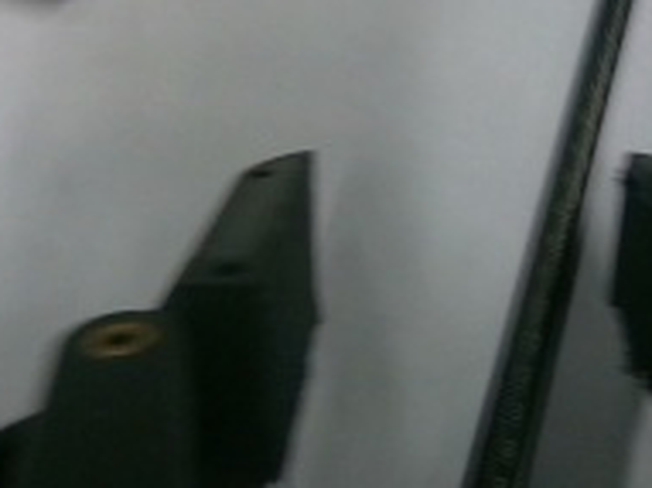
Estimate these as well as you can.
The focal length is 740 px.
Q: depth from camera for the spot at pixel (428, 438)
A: 0.108 metres
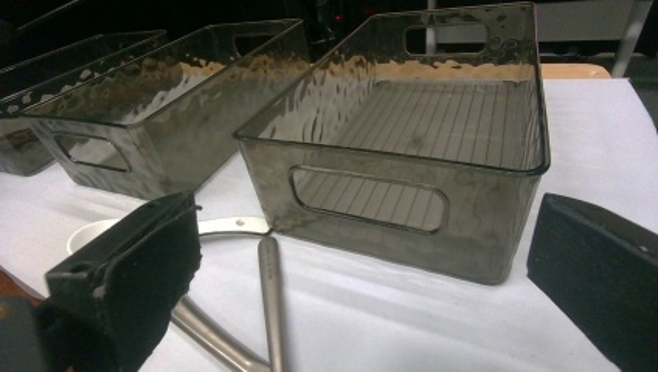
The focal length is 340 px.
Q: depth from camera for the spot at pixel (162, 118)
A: 0.243 metres
